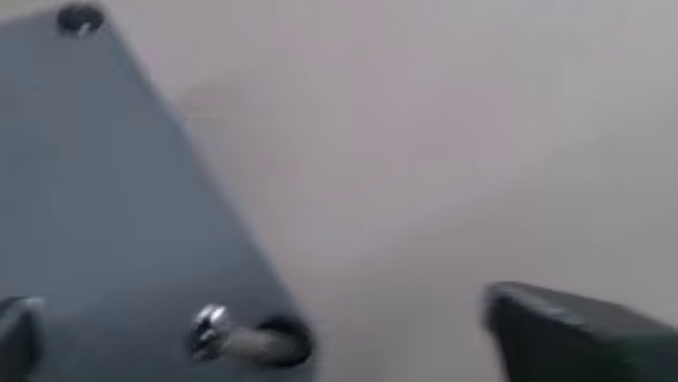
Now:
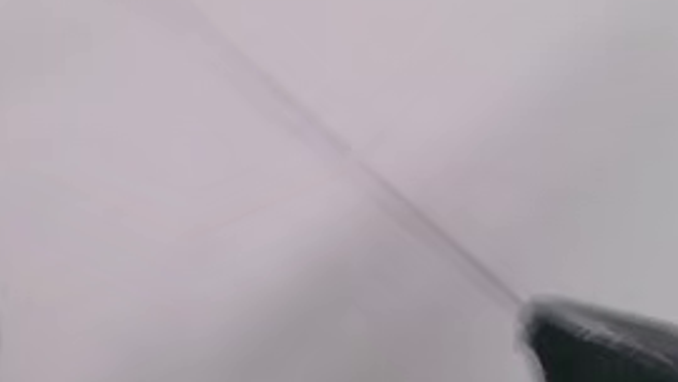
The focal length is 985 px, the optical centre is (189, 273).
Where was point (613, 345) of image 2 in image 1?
on the gripper
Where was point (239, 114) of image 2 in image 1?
out of view
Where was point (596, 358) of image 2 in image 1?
on the gripper
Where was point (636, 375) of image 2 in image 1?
on the gripper
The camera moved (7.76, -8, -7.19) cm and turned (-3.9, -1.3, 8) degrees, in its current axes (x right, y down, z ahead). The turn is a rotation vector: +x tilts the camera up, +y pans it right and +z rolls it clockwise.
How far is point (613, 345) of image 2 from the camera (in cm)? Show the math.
Same point in image 1: it moves with the camera, so can't triangulate
Depth ≈ 8.4 cm
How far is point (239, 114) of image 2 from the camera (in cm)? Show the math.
Same point in image 1: out of view, so can't triangulate
Depth ≈ 33.0 cm
